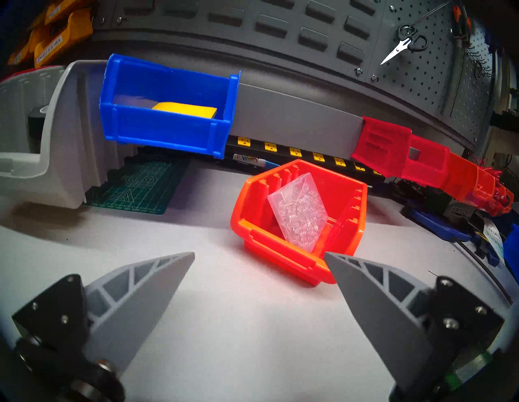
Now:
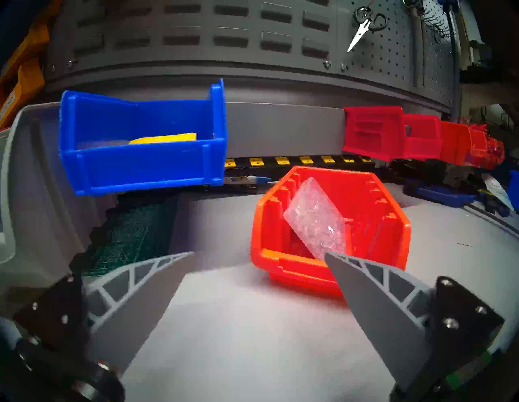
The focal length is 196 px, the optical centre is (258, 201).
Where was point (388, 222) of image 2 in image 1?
[348, 225]
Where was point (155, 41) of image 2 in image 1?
[201, 15]
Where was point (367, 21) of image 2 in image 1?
[408, 40]
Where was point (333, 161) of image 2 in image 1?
[344, 165]
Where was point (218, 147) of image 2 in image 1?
[223, 127]
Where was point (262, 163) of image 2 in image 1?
[275, 150]
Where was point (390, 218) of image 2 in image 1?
[351, 222]
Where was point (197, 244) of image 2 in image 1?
[194, 204]
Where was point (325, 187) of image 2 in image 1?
[319, 185]
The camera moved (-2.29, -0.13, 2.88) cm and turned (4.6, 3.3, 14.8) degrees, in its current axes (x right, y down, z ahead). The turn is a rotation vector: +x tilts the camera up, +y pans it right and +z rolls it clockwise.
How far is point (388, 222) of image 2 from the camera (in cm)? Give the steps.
Same point in image 1: (348, 225)
Lens distortion: too large to triangulate
Depth by eye ≈ 13.2 cm
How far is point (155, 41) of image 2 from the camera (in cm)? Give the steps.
Same point in image 1: (201, 15)
Lens distortion: too large to triangulate
Depth by eye ≈ 24.0 cm
